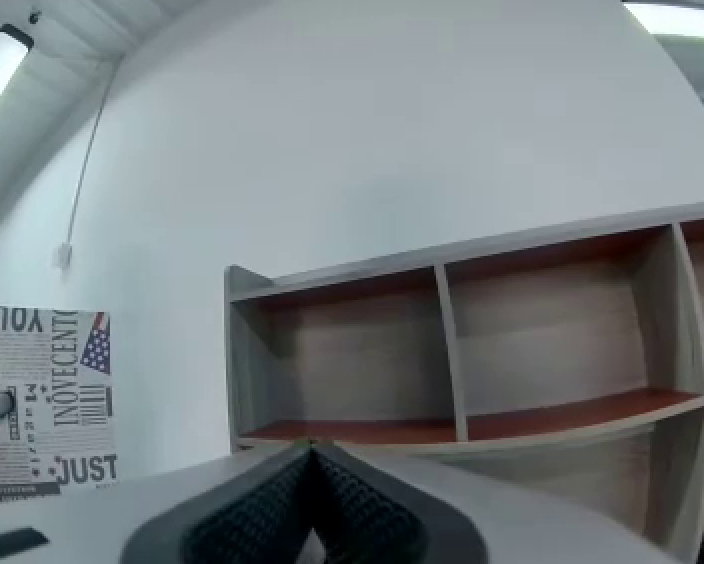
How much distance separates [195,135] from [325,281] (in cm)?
74.3

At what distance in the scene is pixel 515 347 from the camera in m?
0.43

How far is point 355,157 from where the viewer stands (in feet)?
1.99

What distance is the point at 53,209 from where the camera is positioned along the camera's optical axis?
114.0 centimetres

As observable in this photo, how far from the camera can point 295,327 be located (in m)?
0.54

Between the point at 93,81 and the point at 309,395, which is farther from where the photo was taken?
the point at 93,81

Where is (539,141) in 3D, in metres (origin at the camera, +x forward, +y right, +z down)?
(0.502, 0.351, -0.262)

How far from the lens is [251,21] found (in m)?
0.89

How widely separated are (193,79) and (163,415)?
1127mm

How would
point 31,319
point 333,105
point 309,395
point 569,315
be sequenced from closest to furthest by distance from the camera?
point 31,319 < point 569,315 < point 309,395 < point 333,105

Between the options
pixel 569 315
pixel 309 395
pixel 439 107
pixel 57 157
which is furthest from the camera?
pixel 57 157

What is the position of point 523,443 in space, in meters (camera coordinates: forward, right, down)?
(0.290, 0.193, 0.173)

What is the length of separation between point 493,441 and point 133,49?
7.755 ft

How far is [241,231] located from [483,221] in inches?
19.70

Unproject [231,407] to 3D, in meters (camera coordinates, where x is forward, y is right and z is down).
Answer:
(0.403, -0.177, 0.187)

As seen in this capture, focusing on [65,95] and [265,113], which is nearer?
[265,113]

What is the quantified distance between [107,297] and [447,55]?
116.8 cm

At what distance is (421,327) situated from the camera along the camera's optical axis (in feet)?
1.58

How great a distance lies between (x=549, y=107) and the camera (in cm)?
50.8

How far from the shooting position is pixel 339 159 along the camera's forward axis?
0.62 m

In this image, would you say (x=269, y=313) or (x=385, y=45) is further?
(x=385, y=45)

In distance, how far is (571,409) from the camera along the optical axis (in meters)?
0.36

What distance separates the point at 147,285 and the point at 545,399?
0.94m
